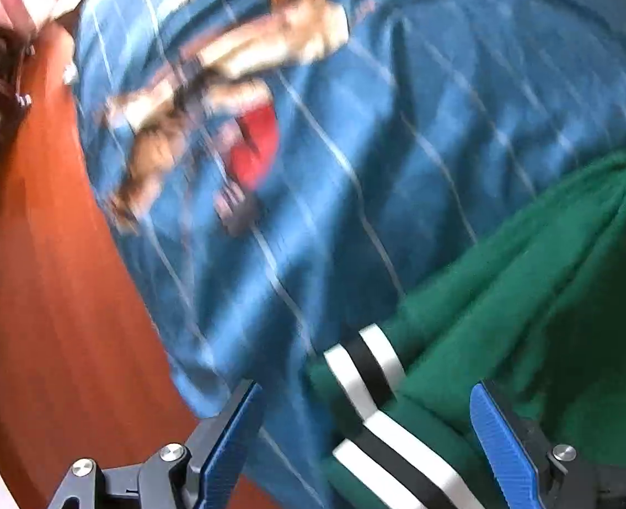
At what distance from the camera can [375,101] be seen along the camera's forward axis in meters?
0.210

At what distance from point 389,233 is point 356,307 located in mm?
48

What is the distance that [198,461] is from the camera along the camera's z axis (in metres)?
0.068

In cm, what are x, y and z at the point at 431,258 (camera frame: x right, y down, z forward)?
(7.2, 0.2, 19.7)

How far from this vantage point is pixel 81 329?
2.222 feet

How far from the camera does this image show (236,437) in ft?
0.277

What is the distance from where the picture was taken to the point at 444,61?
0.216 metres

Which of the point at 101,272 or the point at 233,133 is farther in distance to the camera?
the point at 101,272

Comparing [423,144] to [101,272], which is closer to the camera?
[423,144]

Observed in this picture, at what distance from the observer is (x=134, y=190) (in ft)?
0.769

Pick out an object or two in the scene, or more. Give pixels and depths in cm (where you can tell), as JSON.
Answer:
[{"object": "green jacket", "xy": [556, 303]}, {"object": "blue bedspread", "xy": [445, 109], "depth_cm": 20.8}]

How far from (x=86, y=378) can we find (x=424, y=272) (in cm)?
83.7

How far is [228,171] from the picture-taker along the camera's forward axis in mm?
222

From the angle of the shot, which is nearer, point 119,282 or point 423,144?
point 423,144

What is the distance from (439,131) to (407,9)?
133 millimetres

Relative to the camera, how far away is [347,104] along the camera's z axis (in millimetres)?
211

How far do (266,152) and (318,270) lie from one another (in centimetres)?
8.8

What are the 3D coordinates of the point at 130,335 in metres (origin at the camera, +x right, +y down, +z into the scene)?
(-0.434, 0.174, 0.689)
